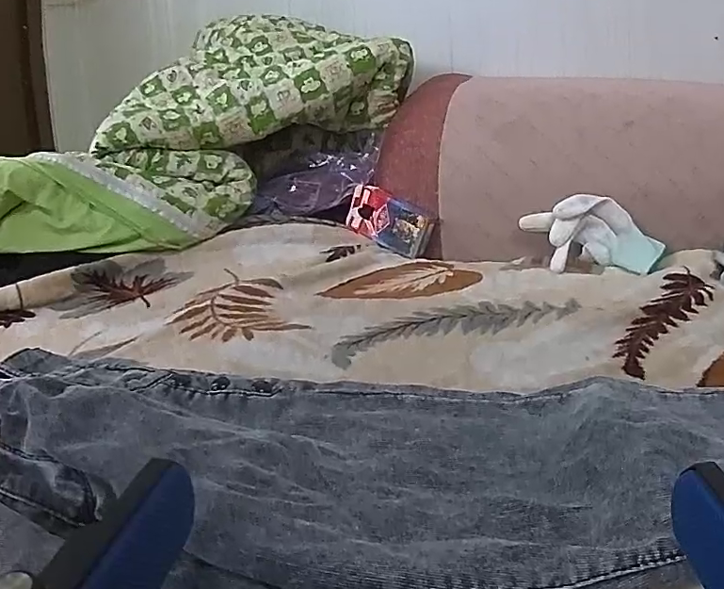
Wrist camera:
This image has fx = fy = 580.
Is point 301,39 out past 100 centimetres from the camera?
no
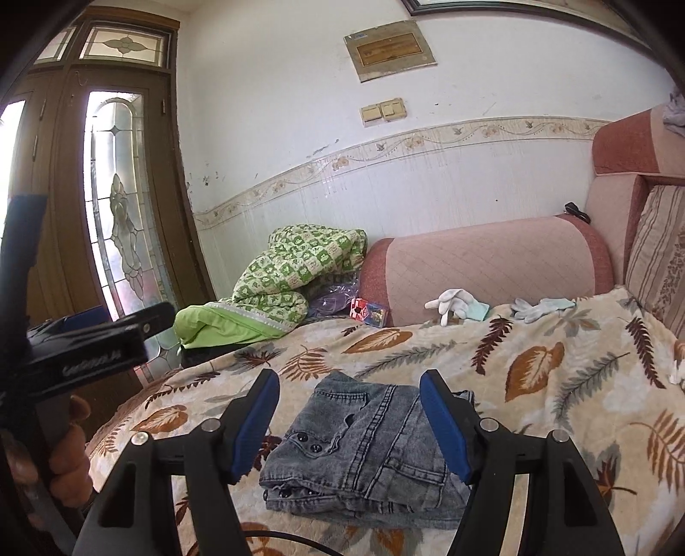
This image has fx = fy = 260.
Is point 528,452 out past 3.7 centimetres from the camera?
yes
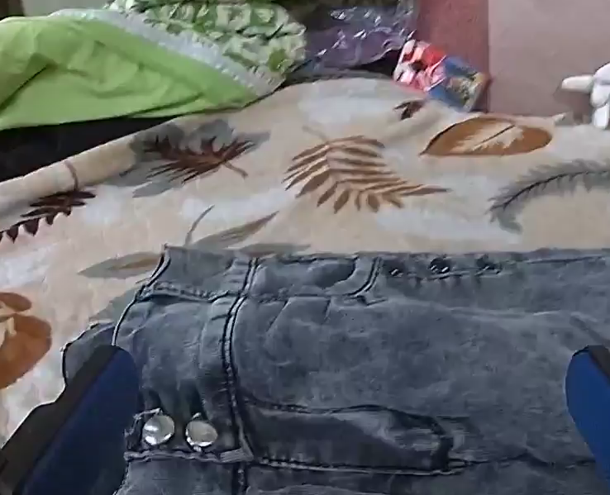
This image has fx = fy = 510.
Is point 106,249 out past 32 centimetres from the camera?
yes
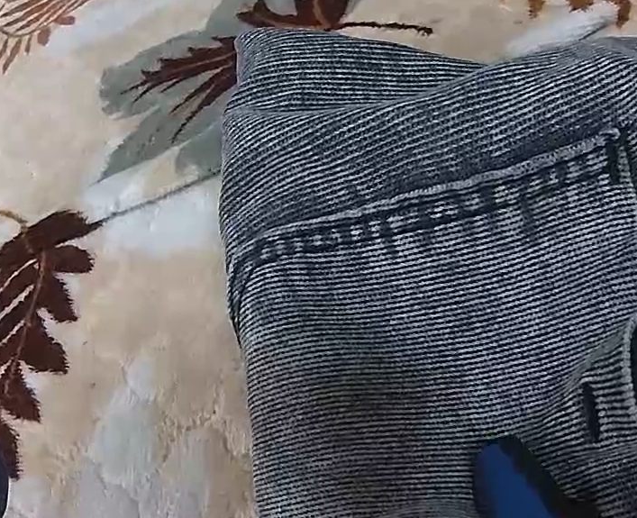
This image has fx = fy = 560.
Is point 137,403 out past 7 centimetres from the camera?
yes
